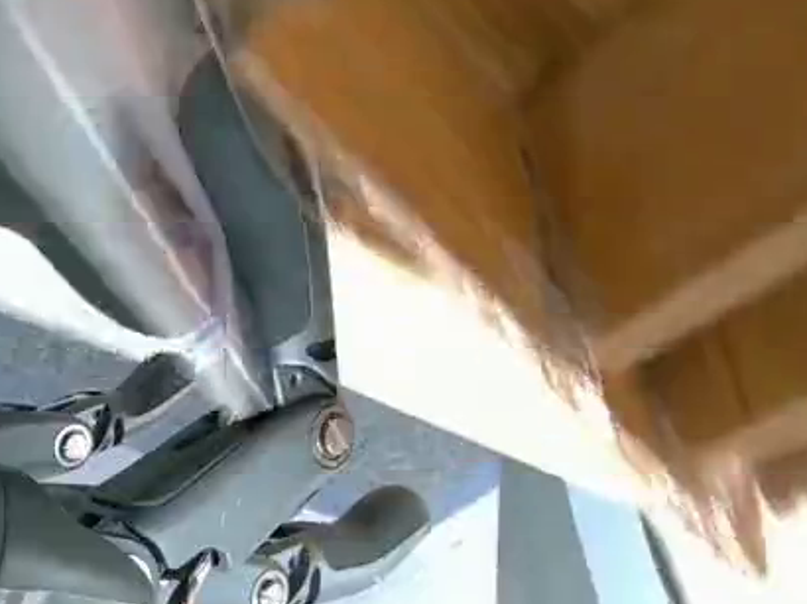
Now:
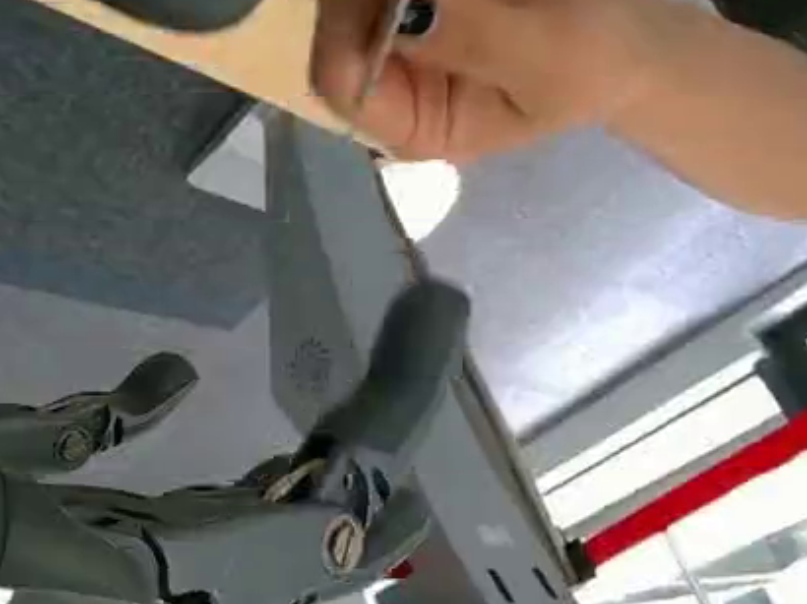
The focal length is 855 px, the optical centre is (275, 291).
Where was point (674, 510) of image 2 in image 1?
out of view
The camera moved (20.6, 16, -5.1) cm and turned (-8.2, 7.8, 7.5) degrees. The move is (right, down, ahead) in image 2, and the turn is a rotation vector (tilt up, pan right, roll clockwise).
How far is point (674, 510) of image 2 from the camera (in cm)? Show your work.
In image 1: out of view, so can't triangulate
Estimated depth ≈ 126.6 cm
